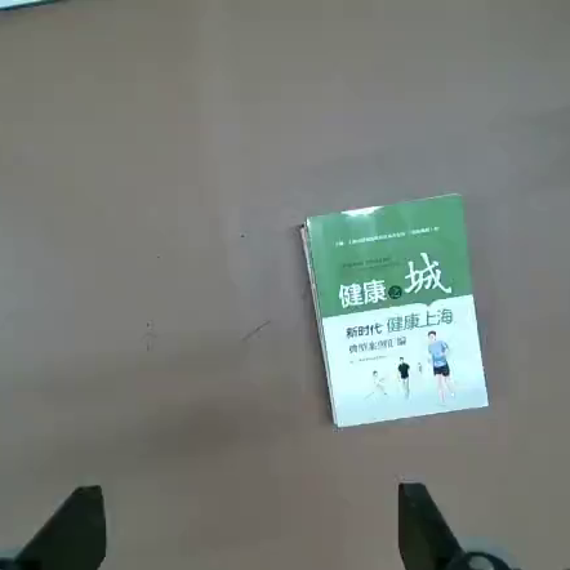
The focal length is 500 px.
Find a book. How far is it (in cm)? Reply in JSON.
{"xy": [388, 267], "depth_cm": 55.4}
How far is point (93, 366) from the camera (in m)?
0.604
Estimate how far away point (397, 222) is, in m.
0.549
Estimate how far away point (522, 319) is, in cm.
60.2
